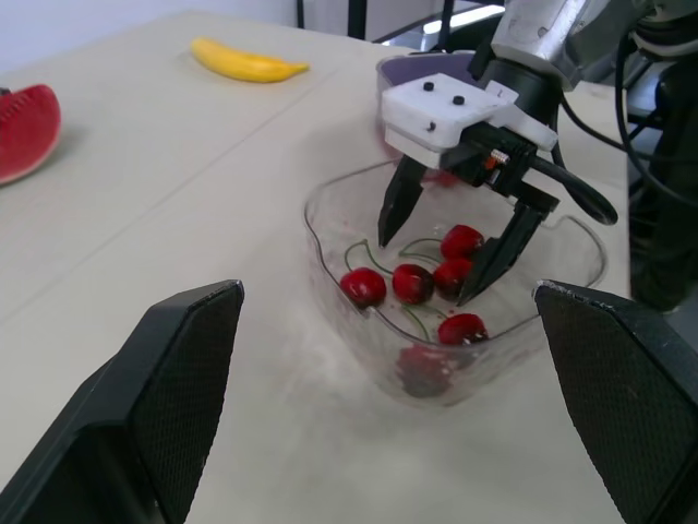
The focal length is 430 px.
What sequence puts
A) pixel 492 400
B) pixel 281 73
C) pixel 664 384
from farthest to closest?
pixel 281 73 > pixel 492 400 > pixel 664 384

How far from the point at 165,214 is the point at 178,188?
0.132 feet

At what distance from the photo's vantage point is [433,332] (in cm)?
29.1

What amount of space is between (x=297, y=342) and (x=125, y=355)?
21.9 cm

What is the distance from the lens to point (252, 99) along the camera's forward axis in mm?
543

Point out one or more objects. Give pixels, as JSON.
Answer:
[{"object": "clear bowl", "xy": [320, 246]}]

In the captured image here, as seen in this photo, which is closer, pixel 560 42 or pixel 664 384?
pixel 664 384

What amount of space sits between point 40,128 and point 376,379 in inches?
15.83

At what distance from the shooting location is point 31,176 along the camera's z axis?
0.408 metres

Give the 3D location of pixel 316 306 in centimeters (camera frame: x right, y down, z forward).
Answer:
(-2.3, 3.1, 29.9)

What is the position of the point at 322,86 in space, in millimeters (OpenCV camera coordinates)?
(-38, -239, 582)

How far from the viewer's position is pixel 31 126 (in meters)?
0.403

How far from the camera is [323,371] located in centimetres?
26.6

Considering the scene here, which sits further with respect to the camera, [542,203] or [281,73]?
[281,73]

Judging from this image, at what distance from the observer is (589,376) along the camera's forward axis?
0.081 m

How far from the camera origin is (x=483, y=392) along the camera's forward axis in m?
0.260

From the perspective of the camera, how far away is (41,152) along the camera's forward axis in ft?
1.351

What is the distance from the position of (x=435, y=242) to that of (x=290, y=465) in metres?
0.205
